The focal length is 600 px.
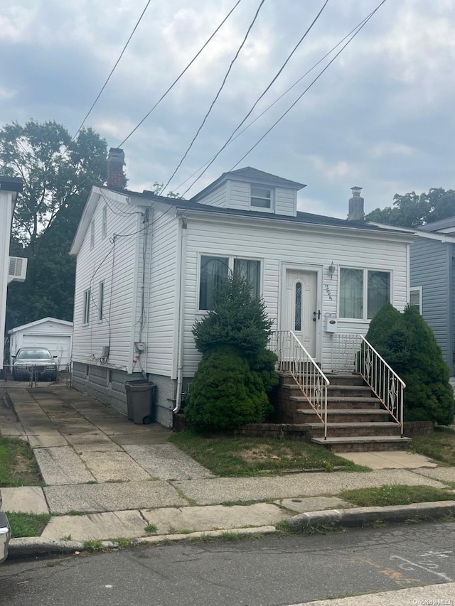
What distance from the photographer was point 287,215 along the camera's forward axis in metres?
15.9

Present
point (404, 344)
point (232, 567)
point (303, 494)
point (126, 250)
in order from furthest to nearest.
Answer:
point (126, 250)
point (404, 344)
point (303, 494)
point (232, 567)

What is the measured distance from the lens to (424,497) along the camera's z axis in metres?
7.40

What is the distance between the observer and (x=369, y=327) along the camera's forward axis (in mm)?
13594

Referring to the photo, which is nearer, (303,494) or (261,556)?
(261,556)

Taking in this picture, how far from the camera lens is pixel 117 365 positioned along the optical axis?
15883 mm

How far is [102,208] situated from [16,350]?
52.7ft

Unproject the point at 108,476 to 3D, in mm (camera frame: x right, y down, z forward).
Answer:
(-1651, 2405, 8297)

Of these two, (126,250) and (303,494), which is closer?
(303,494)

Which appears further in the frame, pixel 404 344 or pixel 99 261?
pixel 99 261

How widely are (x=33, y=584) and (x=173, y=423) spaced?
7.46 meters

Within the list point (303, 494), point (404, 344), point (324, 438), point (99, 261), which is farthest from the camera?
point (99, 261)

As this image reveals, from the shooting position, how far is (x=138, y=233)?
48.9 ft

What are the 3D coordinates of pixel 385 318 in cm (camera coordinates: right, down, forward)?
(345, 34, 1304)

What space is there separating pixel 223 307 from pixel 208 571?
22.8 ft

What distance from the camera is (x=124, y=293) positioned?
621 inches

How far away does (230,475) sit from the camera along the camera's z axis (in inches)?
336

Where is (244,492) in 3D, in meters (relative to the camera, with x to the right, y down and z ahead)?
(0.22, 2.43, 7.66)

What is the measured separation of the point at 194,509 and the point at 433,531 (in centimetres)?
267

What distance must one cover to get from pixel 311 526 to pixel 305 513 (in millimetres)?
149

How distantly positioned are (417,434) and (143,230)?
7935 mm

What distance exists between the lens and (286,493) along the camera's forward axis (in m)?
7.67

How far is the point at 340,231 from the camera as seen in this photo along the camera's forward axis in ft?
46.2
